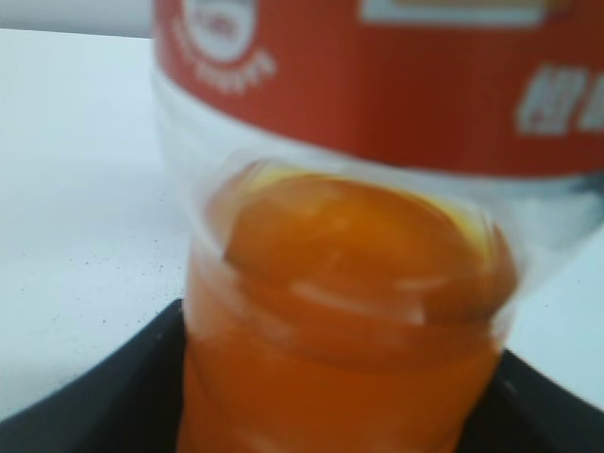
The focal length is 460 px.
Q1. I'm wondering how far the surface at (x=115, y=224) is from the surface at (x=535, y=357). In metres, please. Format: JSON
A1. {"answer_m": 0.177}

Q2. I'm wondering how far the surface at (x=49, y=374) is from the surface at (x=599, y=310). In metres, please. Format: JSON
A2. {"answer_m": 0.204}

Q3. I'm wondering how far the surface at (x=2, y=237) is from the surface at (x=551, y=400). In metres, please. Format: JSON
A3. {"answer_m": 0.203}

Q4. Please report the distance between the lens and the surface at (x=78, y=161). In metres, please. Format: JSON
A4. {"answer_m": 0.246}

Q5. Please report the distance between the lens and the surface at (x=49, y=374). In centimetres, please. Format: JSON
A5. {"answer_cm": 14.5}

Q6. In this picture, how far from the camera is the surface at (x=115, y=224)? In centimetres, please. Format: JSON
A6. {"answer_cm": 20.7}

